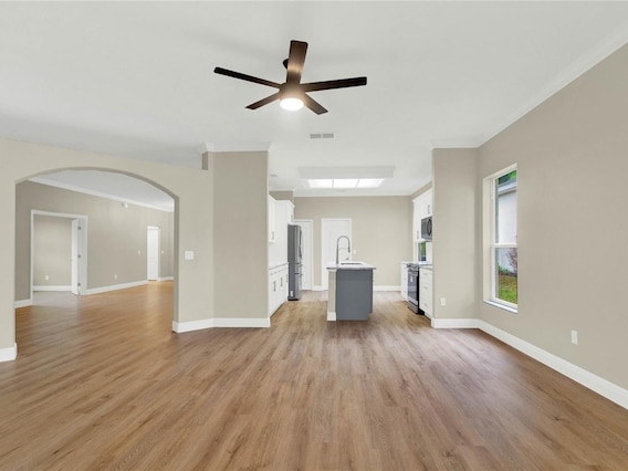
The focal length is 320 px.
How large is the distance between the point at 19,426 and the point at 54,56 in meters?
2.92

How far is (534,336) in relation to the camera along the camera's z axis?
134 inches

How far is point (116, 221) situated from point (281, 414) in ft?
31.8

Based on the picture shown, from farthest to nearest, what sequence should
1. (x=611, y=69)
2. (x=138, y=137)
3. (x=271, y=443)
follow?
1. (x=138, y=137)
2. (x=611, y=69)
3. (x=271, y=443)

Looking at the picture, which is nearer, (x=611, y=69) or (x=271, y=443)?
(x=271, y=443)

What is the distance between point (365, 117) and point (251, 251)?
8.40ft

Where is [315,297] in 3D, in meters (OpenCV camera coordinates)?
(0.05, 1.55, 7.83)

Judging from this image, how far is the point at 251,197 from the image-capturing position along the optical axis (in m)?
4.94

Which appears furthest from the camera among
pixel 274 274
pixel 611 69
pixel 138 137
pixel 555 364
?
pixel 274 274

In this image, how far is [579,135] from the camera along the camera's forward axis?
2787mm

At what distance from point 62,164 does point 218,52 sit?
103 inches

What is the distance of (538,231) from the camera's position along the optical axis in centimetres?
334

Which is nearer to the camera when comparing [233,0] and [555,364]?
[233,0]

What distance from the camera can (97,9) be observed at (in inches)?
87.9

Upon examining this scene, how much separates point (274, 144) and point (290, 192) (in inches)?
141

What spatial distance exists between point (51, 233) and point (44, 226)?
30 centimetres

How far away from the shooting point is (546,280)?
10.6 feet

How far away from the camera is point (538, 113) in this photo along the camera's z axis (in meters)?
3.35

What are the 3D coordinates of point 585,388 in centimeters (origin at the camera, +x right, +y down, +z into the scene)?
(233, 131, 264)

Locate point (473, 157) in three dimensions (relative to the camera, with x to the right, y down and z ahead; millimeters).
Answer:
(2456, -1197, 4779)

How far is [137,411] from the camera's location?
2.42 metres

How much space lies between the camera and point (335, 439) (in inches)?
79.2
